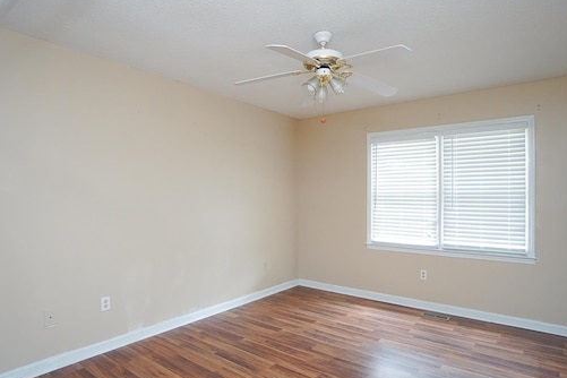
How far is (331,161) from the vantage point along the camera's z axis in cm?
499

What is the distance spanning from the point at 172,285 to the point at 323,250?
222cm

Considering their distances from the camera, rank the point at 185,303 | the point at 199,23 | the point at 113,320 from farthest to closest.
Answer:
1. the point at 185,303
2. the point at 113,320
3. the point at 199,23

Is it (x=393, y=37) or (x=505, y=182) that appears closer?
(x=393, y=37)

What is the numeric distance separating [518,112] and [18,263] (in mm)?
4640

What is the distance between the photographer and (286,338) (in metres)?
3.34

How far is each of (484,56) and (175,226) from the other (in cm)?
324

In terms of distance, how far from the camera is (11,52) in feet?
8.50

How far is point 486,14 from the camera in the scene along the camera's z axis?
2.24 metres

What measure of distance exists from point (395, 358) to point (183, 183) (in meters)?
2.60

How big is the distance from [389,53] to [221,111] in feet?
8.29

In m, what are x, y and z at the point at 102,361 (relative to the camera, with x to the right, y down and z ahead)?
(-1.48, 1.41, 2.90)

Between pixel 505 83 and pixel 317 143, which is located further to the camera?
pixel 317 143

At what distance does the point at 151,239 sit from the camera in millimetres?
3442

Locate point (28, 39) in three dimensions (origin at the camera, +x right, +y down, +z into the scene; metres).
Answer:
(-1.89, -1.12, 2.67)

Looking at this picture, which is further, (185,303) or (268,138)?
(268,138)

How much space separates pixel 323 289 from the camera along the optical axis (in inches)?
198

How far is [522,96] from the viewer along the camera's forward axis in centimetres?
357

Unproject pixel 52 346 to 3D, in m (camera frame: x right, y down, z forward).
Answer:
(-1.79, 1.23, 2.76)

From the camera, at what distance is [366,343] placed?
10.5 feet

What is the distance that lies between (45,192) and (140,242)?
0.91 meters

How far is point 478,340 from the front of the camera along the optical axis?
10.7 feet

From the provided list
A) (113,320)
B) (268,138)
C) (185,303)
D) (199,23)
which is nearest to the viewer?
(199,23)
